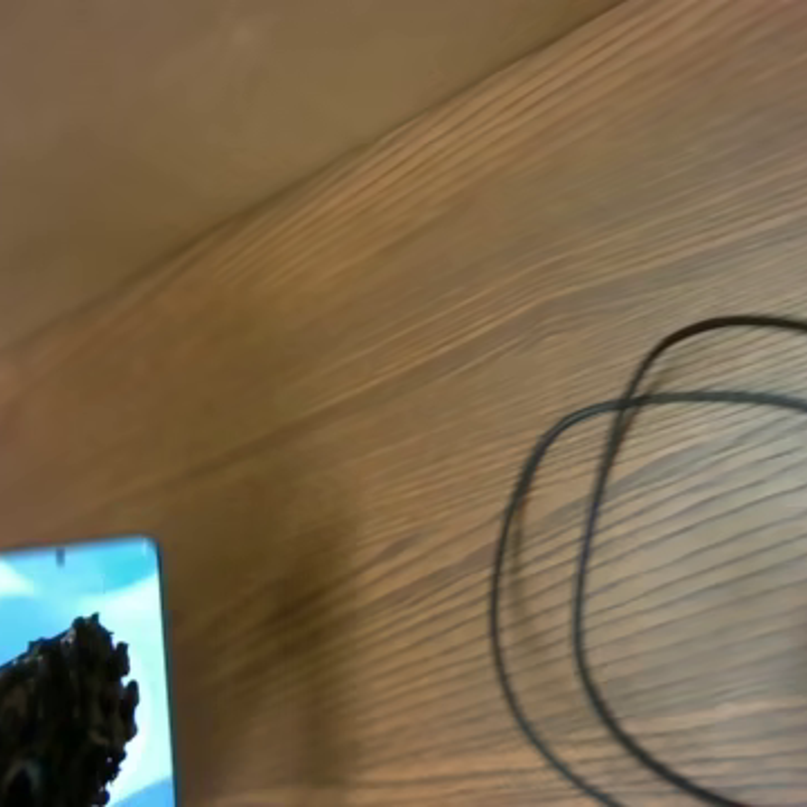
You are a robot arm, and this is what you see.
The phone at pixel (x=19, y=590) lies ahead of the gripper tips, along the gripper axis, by 15.2 cm.
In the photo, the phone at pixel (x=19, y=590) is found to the left of the gripper.
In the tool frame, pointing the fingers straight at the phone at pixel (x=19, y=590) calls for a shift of 18.6 cm left and 11.3 cm down.
